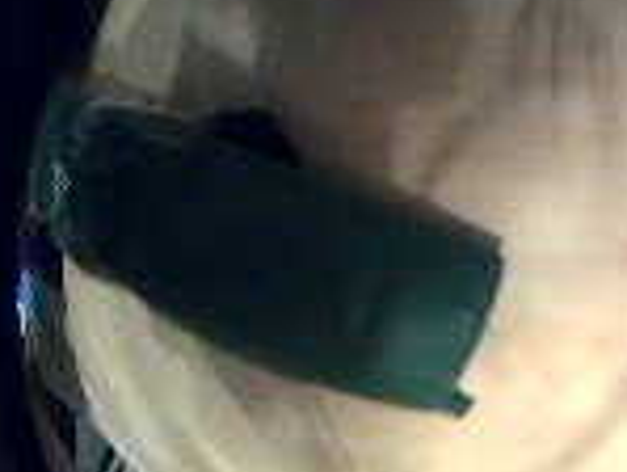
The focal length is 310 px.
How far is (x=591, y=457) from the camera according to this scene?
58 mm

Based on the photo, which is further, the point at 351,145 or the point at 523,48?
the point at 351,145

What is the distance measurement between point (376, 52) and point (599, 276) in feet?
0.216

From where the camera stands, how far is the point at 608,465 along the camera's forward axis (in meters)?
0.055

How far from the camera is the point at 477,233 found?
0.059 metres

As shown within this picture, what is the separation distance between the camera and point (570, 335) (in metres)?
0.053

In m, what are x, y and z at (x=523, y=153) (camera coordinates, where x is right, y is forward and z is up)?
(0.035, 0.051, 0.017)

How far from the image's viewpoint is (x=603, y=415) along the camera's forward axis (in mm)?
52

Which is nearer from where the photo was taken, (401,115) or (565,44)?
(565,44)

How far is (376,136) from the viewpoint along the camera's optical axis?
2.62 inches

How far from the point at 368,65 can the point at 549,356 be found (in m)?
0.075

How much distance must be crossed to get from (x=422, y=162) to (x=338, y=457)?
0.102 metres

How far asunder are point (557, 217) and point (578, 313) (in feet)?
0.078

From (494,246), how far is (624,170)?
3.1 cm

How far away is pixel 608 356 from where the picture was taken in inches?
1.90

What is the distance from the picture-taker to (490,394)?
0.225ft

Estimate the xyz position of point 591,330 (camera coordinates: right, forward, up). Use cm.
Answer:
(5.6, 4.9, -2.1)

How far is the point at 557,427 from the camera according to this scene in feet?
0.200

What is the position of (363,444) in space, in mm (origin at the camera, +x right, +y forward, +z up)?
(8, 99, -65)

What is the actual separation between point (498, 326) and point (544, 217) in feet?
0.091

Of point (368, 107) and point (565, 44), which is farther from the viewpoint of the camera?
point (368, 107)
